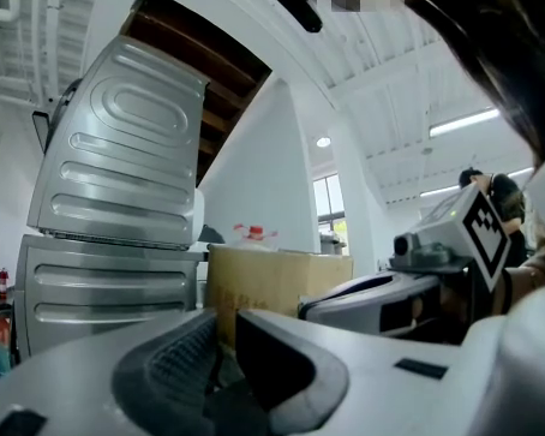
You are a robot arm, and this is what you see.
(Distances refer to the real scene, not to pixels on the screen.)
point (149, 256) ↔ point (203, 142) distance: 1.55 m
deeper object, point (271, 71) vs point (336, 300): point (271, 71)
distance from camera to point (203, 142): 1.65 m
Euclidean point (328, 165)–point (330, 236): 4.07 m
